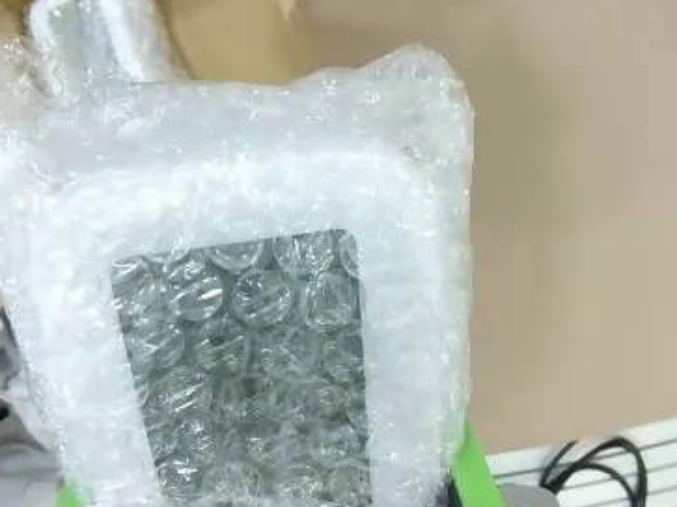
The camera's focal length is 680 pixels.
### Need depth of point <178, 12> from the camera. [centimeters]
46.5

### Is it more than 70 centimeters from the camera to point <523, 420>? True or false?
False.

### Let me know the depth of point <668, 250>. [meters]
0.457

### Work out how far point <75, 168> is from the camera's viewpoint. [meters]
0.095

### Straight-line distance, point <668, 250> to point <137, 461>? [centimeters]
44.6

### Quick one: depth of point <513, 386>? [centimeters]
50.1

